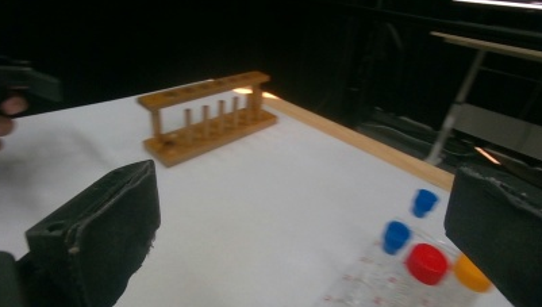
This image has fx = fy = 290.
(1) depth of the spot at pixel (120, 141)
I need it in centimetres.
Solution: Measured from the camera, the spot at pixel (120, 141) is 46.1 centimetres away.
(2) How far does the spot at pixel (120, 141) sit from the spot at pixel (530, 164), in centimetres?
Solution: The spot at pixel (530, 164) and the spot at pixel (120, 141) sit about 222.2 centimetres from each other.
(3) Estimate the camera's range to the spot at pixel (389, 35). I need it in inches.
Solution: Measured from the camera, the spot at pixel (389, 35) is 59.1 inches away.
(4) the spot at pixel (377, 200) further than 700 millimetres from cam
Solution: No.
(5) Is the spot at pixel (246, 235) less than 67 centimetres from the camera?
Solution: Yes.
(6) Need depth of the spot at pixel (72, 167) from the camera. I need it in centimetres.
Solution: In this image, the depth of the spot at pixel (72, 167) is roughly 39.5 centimetres.
